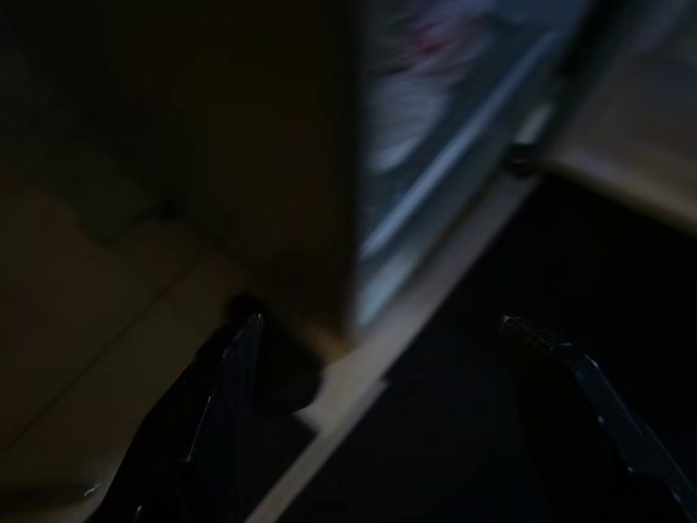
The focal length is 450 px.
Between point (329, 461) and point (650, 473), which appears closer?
point (650, 473)

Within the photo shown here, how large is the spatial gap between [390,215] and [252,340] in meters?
0.40

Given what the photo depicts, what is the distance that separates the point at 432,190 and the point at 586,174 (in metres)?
0.43

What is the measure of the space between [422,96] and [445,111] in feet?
0.15

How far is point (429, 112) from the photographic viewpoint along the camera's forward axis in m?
0.53

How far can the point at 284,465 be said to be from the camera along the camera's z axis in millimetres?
662

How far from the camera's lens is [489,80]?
0.58m

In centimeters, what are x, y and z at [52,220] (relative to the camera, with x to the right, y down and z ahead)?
(-57.1, -7.5, 84.8)

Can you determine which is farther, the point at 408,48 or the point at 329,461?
the point at 329,461

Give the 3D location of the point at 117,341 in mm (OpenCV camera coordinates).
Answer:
(-402, 140, 760)

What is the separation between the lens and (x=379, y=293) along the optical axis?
68.3cm

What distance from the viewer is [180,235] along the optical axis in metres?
0.83

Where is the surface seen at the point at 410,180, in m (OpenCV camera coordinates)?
(0.067, -0.092, 0.516)

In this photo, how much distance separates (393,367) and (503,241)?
31.1 centimetres

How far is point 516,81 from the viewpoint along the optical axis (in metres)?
0.58

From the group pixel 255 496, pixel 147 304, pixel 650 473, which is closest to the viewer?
pixel 650 473

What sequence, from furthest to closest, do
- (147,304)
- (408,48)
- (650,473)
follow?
1. (147,304)
2. (408,48)
3. (650,473)

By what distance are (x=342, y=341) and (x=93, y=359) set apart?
425mm

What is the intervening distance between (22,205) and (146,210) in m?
0.25

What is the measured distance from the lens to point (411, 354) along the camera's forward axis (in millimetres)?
725

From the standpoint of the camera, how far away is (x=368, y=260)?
0.48 metres

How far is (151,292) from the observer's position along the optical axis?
0.79 meters

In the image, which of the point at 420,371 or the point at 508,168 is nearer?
the point at 420,371
